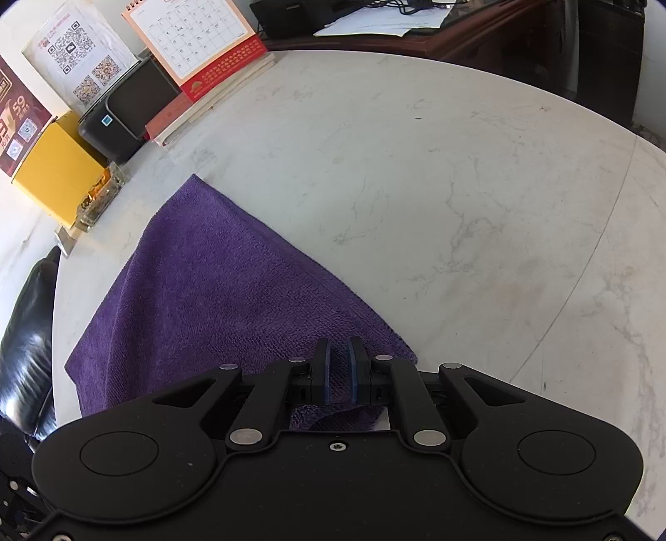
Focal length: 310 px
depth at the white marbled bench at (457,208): 19.1 cm.
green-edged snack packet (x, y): Green-edged snack packet not visible.
